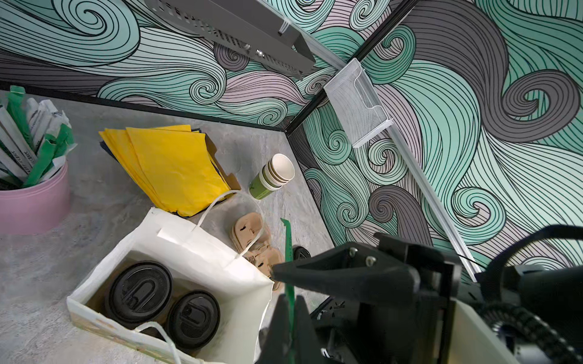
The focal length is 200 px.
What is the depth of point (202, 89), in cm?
68.8
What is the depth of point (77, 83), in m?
0.51
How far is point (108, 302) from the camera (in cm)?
29.1
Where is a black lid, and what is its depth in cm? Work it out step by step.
Position in the image: (195, 314)
Edges: (176, 302), (212, 337)
Size in pixels = √((212 - 176)² + (337 - 302)²) = 50 px
Physical size ≈ 8.4 cm
Distance = focal length × physical size / size in pixels = 200 × 8.4 / 50 = 33.6 cm
